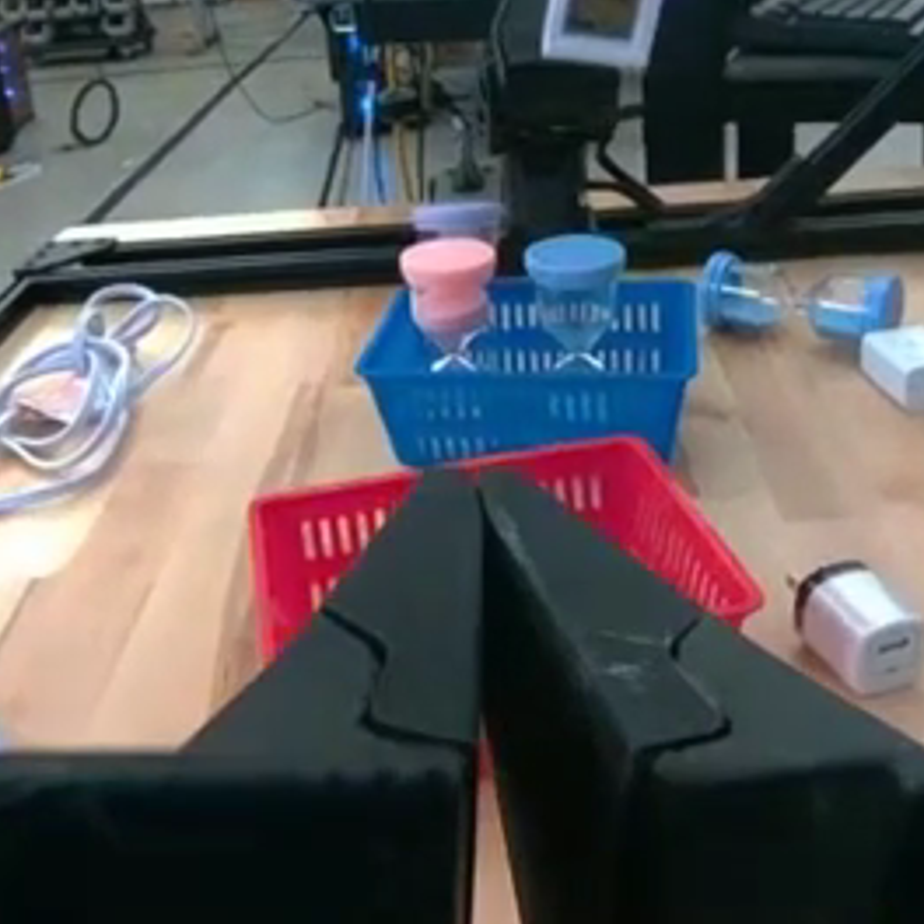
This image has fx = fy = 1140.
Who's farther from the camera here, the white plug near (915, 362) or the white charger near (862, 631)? the white plug
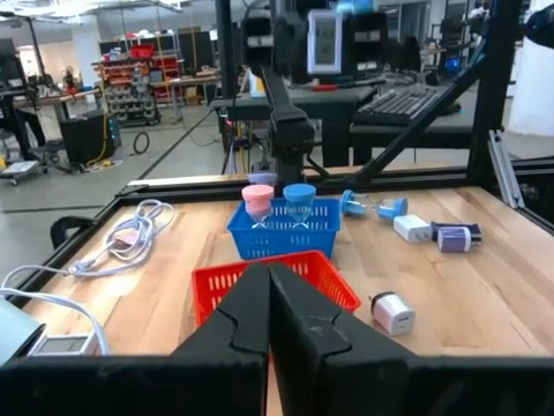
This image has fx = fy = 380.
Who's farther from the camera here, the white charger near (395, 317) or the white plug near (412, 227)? the white plug
